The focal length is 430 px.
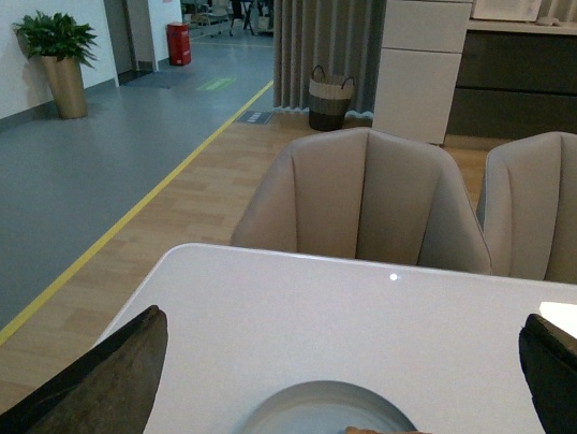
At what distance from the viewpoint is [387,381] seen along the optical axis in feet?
1.715

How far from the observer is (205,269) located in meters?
0.755

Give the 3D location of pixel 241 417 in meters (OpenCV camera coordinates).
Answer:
(-0.053, 0.228, 0.479)

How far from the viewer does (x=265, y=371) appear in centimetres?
54.3

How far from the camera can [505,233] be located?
78.8cm

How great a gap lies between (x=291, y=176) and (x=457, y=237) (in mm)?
327

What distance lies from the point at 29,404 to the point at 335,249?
0.808 metres

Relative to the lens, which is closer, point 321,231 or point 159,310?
point 159,310

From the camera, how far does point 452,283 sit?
717 mm

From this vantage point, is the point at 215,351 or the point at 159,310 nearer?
the point at 159,310

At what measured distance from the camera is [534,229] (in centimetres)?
84.0

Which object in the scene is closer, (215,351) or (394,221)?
(215,351)

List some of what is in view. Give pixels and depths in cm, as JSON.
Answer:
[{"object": "plate", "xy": [286, 432], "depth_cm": 45.7}]

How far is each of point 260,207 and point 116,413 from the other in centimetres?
75.2

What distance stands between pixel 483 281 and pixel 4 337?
1632 mm

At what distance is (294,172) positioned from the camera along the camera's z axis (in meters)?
0.825

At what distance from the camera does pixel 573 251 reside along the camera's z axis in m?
0.856

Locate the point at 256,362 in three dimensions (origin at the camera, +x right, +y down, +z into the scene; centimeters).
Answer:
(-4.1, 19.1, 55.8)
